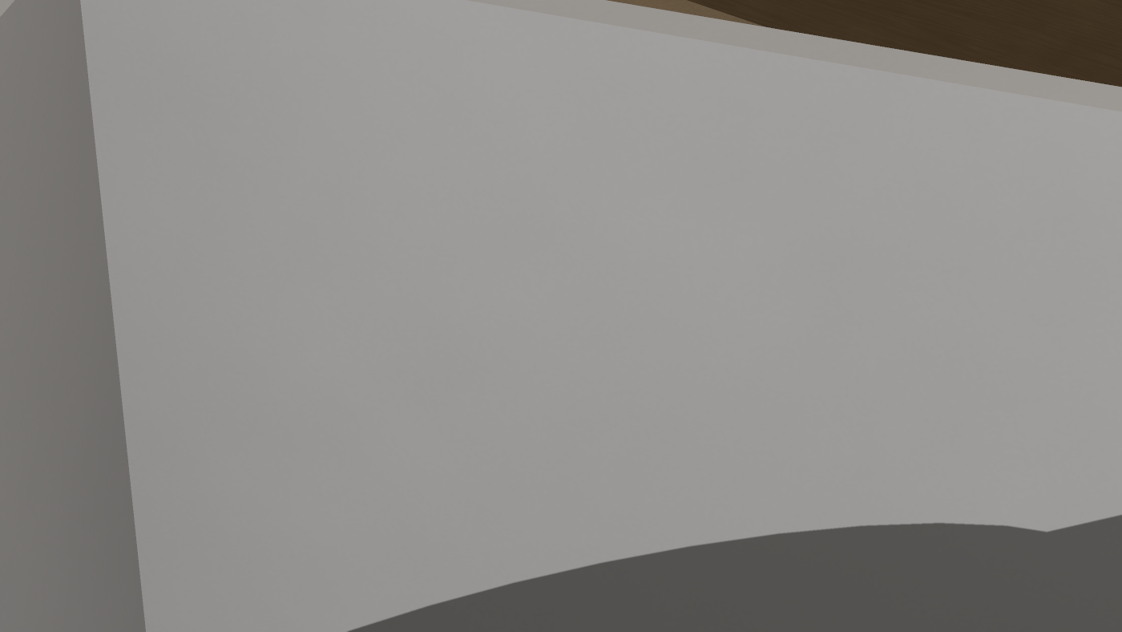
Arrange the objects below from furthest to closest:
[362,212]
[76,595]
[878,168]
[76,595]
[362,212]
[878,168]

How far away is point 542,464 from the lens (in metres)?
0.41

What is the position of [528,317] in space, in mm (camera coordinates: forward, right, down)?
(389, -5, 0)

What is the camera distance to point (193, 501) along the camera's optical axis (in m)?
0.43

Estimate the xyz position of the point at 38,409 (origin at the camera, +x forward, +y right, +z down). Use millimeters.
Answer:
(391, -75, 13)

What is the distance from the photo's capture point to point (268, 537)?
43.1 cm

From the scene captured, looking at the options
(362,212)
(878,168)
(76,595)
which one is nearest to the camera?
(878,168)

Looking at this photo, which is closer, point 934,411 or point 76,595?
point 934,411

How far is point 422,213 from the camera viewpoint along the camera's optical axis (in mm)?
383

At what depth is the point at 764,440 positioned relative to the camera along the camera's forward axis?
1.279ft

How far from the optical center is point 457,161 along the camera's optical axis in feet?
1.23

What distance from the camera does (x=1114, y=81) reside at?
8.130ft

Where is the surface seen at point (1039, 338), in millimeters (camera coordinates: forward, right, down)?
(366, 64, 3)

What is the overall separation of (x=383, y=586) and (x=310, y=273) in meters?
0.06

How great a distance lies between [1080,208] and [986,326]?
24mm

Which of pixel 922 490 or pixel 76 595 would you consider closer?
pixel 922 490

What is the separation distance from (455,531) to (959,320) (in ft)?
0.30

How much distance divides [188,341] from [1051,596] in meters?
0.13

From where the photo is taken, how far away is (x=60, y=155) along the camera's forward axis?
1.252ft

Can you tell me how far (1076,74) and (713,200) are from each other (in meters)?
2.17

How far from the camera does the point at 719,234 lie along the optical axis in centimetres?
37.1

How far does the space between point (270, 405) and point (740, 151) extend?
92 mm
